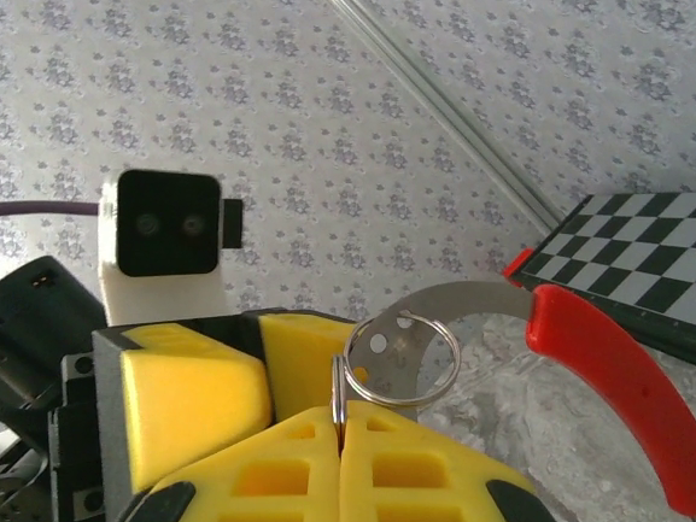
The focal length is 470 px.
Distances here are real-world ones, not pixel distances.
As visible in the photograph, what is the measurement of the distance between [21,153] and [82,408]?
68.5cm

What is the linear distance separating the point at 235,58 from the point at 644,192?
643 mm

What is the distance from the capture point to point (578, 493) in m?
0.416

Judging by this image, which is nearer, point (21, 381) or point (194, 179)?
point (194, 179)

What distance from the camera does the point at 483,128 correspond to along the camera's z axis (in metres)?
0.804

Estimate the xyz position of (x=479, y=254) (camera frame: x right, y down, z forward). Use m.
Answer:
(0.231, -0.011, 0.836)

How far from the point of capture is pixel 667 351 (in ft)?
1.473

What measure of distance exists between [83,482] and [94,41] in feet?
2.460

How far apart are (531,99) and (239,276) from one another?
1.675ft

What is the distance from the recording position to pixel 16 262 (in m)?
0.673

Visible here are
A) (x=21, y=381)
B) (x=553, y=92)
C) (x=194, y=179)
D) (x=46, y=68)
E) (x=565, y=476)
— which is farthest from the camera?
(x=46, y=68)

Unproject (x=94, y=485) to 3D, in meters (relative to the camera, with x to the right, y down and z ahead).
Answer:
(-0.086, 0.076, 0.157)

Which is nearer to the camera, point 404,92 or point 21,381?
point 21,381

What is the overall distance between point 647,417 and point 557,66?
0.588 metres

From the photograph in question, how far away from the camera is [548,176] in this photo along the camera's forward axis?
31.06 inches

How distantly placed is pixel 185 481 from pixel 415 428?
38 mm

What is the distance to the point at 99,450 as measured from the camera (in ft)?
0.521

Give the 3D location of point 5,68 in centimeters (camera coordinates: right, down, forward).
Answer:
(-51.1, -28.8, 67.5)

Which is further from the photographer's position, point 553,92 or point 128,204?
point 553,92

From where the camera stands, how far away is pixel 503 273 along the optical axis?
2.587ft

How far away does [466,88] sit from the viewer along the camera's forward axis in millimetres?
764

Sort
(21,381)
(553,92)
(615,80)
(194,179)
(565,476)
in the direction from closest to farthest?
(194,179)
(21,381)
(565,476)
(615,80)
(553,92)

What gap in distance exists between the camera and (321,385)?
143mm
